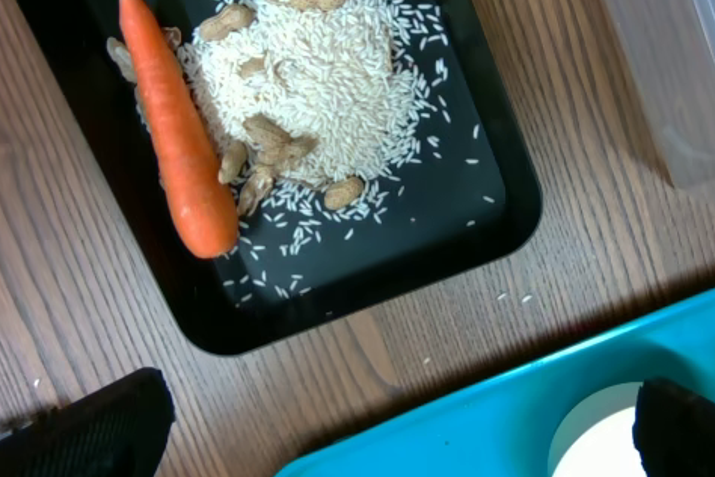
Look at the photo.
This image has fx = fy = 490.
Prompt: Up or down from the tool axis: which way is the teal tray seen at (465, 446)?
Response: In gripper coordinates, pointing straight at the teal tray seen at (465, 446) requires the gripper to move down.

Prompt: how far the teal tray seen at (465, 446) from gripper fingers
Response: The gap is 21.6 cm.

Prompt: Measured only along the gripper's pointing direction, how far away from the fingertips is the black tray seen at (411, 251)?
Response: The black tray seen at (411, 251): 16.3 cm.

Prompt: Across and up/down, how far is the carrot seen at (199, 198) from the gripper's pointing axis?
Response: To center the carrot seen at (199, 198) on the tool axis, the gripper moves 10.0 cm to the left and 2.2 cm down.

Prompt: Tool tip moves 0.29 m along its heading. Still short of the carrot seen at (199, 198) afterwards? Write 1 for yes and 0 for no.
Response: 0

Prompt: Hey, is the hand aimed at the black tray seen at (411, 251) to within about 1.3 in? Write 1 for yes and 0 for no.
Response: 0

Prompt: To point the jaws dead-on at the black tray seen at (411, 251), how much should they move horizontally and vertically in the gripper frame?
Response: Go 0.4 cm to the right and 5.9 cm down.

